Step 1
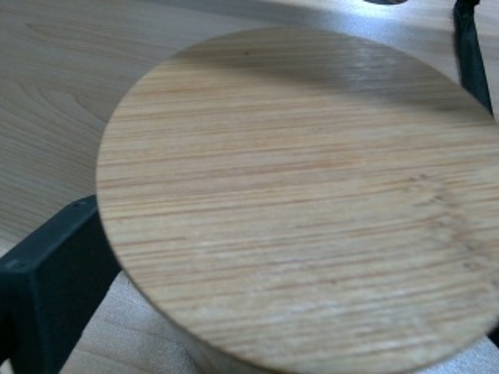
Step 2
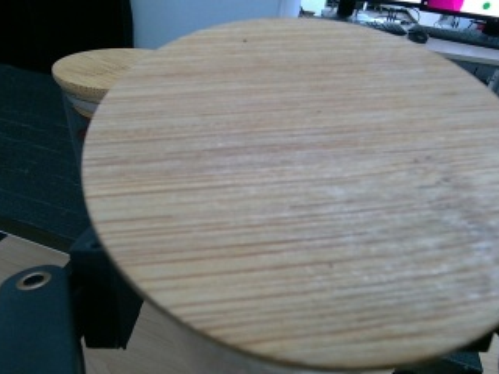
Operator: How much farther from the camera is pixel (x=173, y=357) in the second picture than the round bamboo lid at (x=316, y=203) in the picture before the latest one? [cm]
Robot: 26.8
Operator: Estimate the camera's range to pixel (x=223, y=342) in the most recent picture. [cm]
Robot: 4.9
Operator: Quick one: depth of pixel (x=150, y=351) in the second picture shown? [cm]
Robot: 33.4
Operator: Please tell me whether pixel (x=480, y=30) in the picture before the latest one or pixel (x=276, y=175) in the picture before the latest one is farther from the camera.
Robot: pixel (x=480, y=30) in the picture before the latest one
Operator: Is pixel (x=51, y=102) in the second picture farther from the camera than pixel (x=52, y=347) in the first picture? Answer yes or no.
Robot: Yes
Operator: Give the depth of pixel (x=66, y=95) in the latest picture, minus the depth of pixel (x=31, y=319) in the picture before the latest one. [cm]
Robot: 6.3
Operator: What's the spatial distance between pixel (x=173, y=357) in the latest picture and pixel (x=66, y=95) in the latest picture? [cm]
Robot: 28.7
